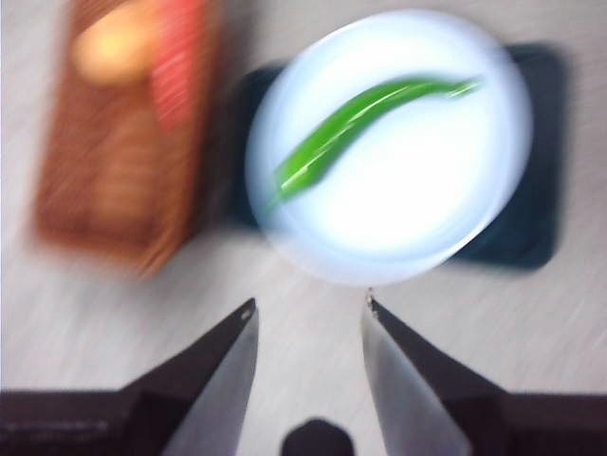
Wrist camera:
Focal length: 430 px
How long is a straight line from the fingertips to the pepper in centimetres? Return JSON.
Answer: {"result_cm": 20.9}
